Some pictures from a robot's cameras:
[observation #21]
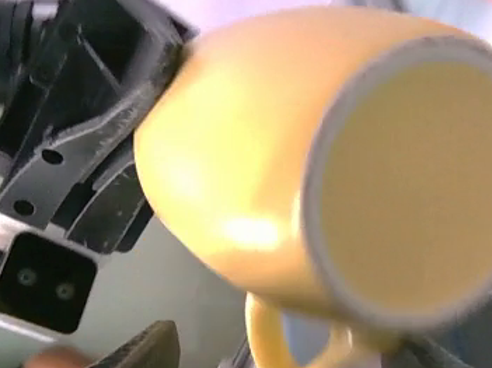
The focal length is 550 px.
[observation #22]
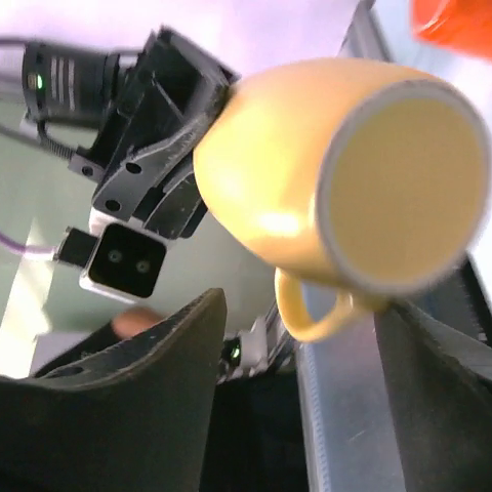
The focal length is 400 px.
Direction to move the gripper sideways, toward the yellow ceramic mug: right.
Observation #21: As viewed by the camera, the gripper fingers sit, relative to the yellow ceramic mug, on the left.
